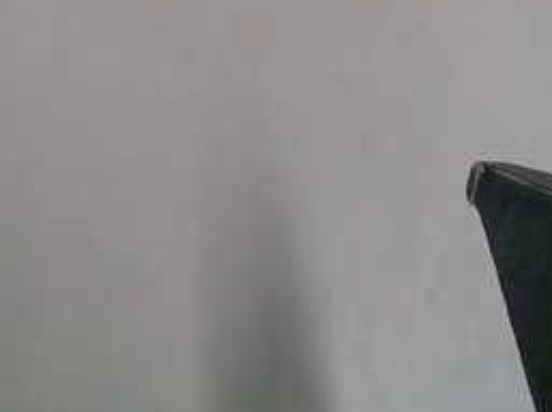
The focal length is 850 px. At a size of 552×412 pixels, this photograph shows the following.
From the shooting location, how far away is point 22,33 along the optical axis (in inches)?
6.55

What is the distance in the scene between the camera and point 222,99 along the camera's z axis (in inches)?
6.73

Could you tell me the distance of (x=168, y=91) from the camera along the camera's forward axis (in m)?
0.17

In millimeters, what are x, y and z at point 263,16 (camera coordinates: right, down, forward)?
(-3, -42, 185)

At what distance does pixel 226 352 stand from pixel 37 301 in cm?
3.2

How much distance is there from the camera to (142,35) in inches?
6.86

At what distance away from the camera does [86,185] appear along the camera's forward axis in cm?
15.3

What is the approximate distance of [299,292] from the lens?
15.3 cm

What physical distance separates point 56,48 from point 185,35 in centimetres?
2.8

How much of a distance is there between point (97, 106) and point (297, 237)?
0.150 ft

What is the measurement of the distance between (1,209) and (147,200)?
0.087ft

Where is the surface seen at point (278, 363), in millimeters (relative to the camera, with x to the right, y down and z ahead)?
(0, 26, 145)

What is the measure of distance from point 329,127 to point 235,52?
0.084 ft

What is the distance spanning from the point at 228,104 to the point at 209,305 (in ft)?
0.14

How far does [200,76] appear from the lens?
172 mm

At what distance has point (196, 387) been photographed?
0.458 feet

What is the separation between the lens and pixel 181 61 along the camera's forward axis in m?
0.17

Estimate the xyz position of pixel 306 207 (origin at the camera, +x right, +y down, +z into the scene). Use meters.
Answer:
(0.005, 0.000, 0.163)
